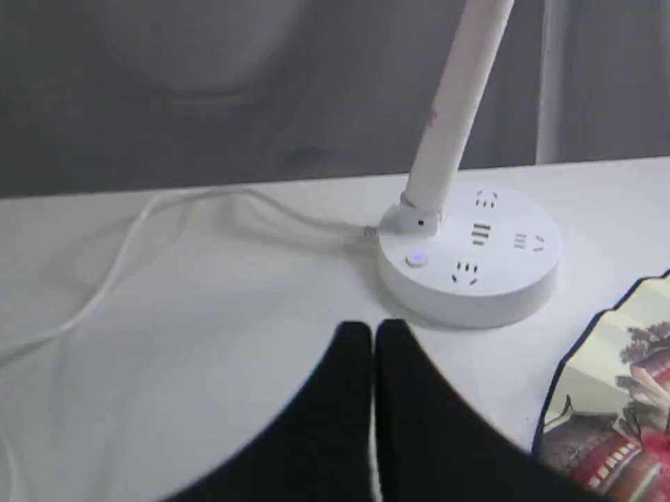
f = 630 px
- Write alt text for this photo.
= A robot gripper's dark fingers point toward a white table holding a round base with power sockets and an upright arm.
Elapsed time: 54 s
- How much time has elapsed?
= 54 seconds
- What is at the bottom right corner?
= It is a dark-edged, fan-like object with a printed picture of red buildings and trees.
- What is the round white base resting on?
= The round white base is resting on a white tabletop.
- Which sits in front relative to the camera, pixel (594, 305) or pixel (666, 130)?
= pixel (594, 305)
